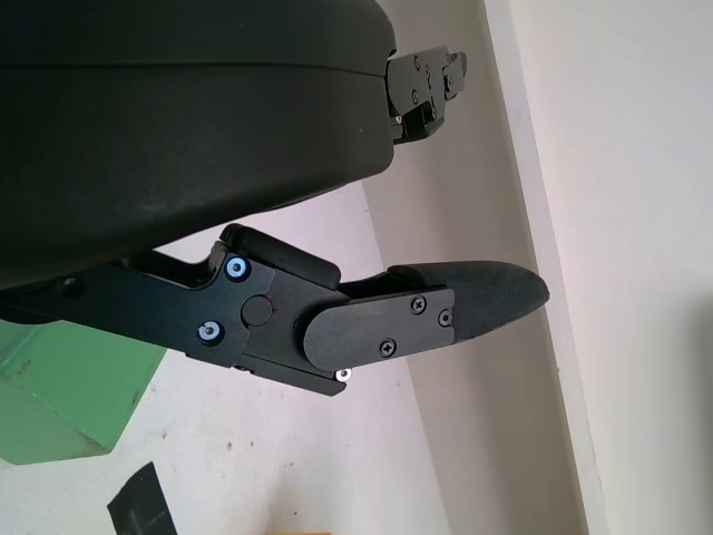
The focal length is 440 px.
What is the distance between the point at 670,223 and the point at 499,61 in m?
0.297

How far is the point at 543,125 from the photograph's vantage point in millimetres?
552

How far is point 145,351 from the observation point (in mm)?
147

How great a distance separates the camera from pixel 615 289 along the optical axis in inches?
23.30

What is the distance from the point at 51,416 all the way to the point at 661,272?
66.4 cm

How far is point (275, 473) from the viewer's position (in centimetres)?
29.9

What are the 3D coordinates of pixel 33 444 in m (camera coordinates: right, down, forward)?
(-0.098, 0.055, 0.132)

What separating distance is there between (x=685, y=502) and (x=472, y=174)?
0.604 m

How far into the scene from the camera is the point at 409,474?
23.82 inches

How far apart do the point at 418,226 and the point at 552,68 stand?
10.30 inches

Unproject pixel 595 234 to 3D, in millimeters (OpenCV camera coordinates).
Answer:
(318, -38, 576)

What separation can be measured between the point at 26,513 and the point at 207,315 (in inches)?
5.53

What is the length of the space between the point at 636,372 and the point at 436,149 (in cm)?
42.9

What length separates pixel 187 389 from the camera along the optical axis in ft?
0.770

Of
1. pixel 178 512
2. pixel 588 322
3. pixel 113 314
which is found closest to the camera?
pixel 113 314

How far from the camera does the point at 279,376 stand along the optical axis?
0.272 ft

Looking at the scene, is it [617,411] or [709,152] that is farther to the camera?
[617,411]

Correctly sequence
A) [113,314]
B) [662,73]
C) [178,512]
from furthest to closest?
[662,73] → [178,512] → [113,314]

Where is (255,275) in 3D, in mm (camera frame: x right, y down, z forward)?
(-17, 2, 76)

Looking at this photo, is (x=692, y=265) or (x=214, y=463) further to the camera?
(x=692, y=265)

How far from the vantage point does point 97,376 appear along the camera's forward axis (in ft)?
0.422

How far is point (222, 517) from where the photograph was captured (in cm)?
24.0
